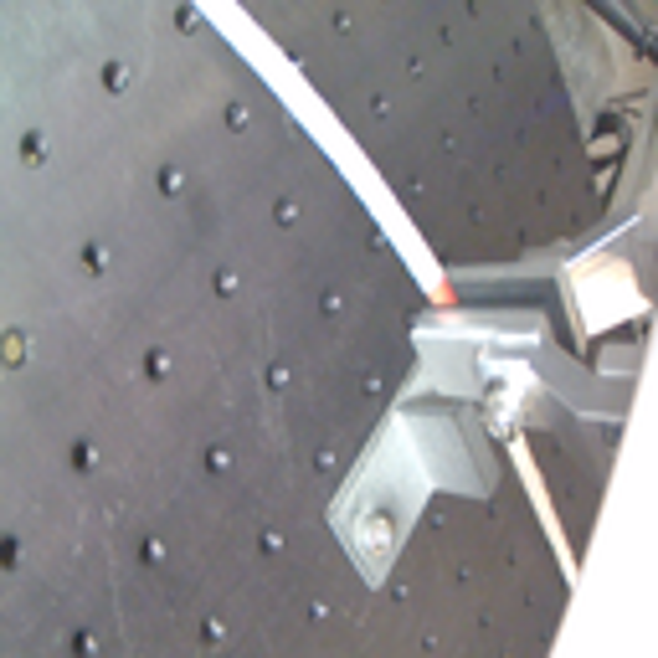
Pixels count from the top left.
Seen from the camera, point <280, 264> lies at a depth of 150 mm.
By my estimate, point <398, 532> is 171 mm from the camera.
Point <372, 305> lies at roughly 171 mm from the camera.
Point <131, 629> has a depth from the camera of 121 mm.
Measured from the camera, point <125, 28> is 124 mm away.
The 3D distance between point <280, 264> and point <542, 228> comes to 144 mm.
From the viewpoint of this photo, point <542, 228> is 236 mm away.
The camera is separated from point <74, 434> by 115 mm.
